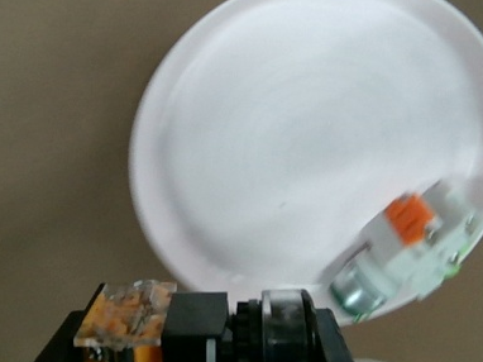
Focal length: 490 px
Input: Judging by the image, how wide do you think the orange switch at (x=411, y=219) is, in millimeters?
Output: 20 mm
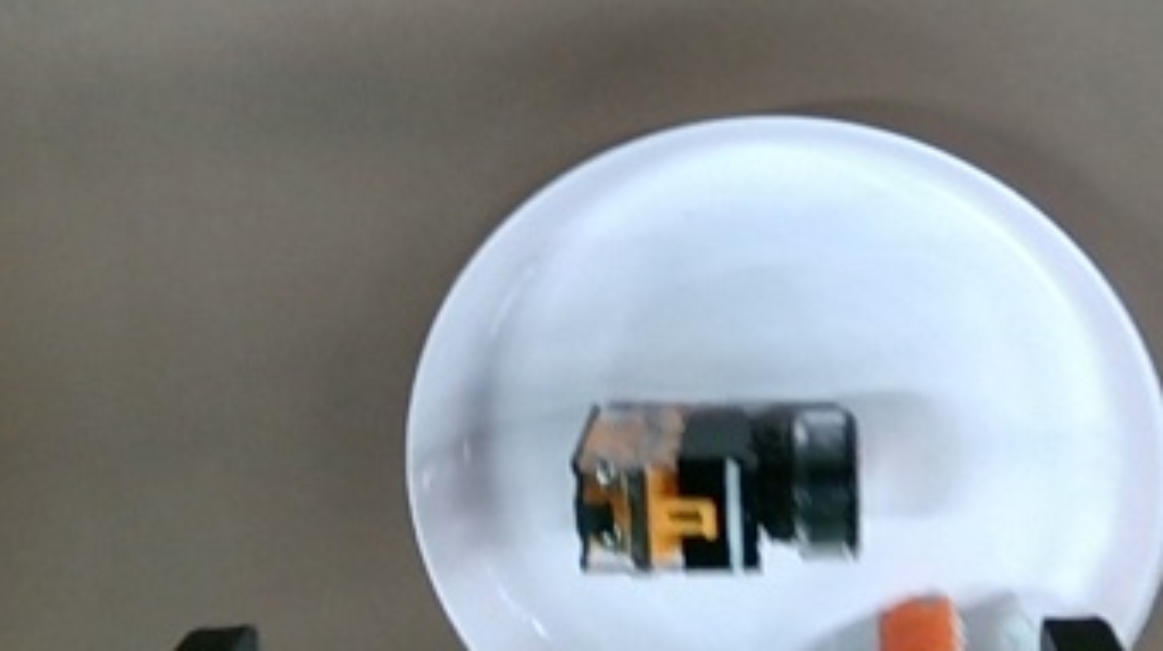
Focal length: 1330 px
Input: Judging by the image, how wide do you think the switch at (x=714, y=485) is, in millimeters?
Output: 39 mm
